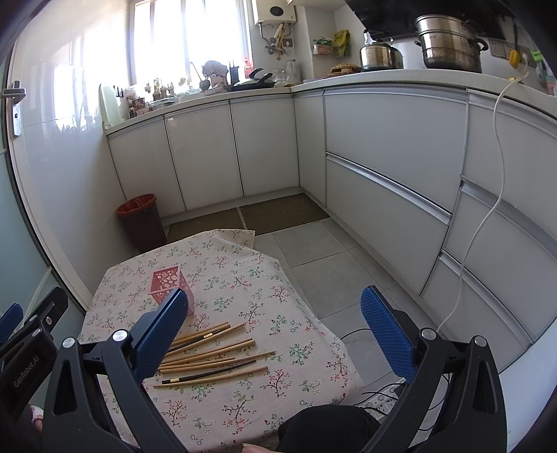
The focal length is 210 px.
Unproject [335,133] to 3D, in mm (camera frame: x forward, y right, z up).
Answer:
(890, 277, 440)

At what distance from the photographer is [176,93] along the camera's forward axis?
4.630 ft

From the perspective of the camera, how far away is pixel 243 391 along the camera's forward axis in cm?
29.7

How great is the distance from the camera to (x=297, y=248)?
41.55 inches

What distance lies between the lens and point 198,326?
42.7cm

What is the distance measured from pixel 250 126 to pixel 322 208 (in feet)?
2.254

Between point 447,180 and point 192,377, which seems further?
point 447,180

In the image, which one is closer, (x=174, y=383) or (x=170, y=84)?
(x=174, y=383)

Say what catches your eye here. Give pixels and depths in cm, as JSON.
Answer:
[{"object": "chopsticks", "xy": [212, 363], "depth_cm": 34.5}]

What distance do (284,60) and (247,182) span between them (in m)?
1.192

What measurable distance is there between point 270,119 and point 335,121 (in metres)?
0.512

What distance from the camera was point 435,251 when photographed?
1.663 ft

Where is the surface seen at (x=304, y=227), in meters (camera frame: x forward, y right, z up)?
(1.206, 0.166, 0.014)

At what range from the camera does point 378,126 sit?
2.011 ft

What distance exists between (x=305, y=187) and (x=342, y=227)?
0.417 m

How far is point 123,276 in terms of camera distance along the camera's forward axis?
57.9 cm

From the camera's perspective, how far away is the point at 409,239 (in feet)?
2.028
